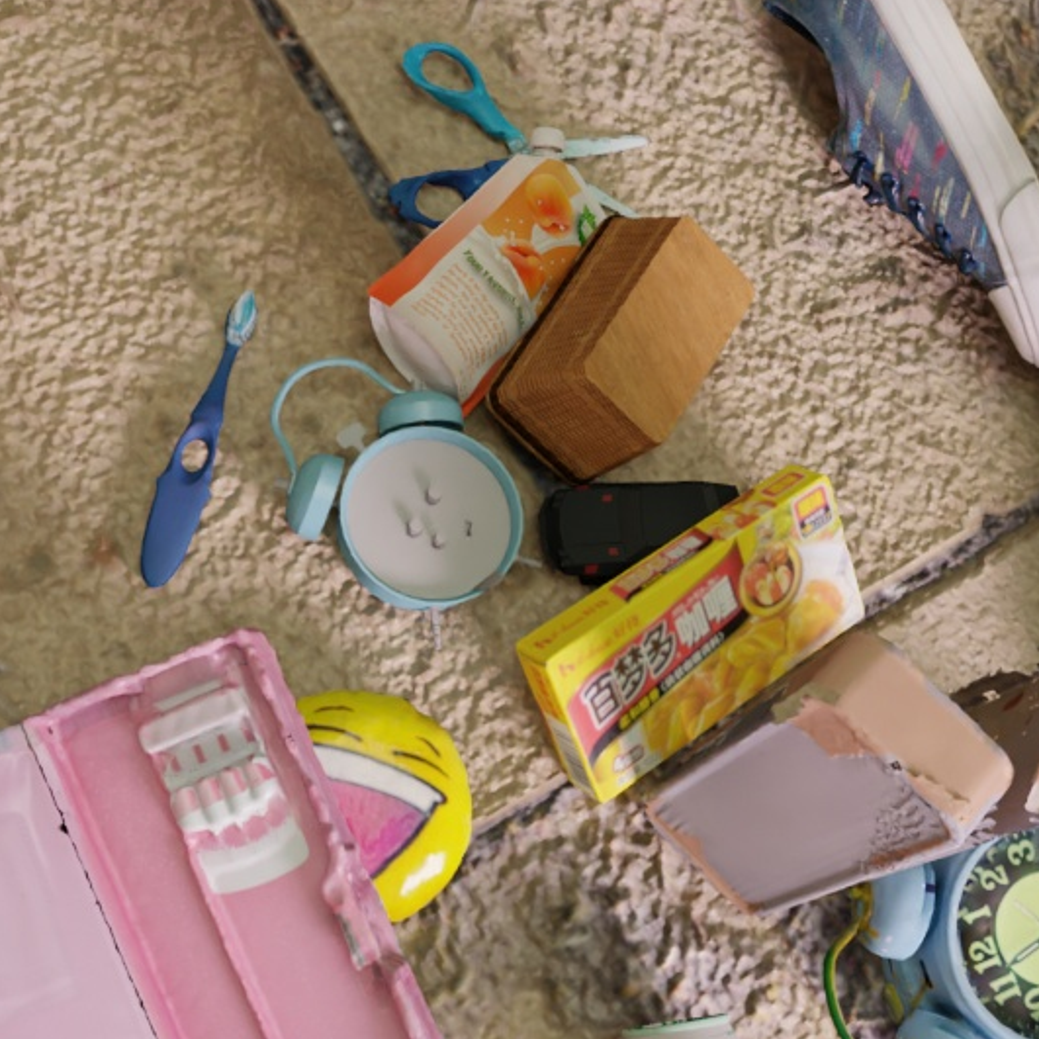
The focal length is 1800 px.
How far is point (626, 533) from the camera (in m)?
0.75
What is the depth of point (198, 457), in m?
0.71
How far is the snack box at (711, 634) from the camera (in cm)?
74.7
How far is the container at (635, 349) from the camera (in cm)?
75.9
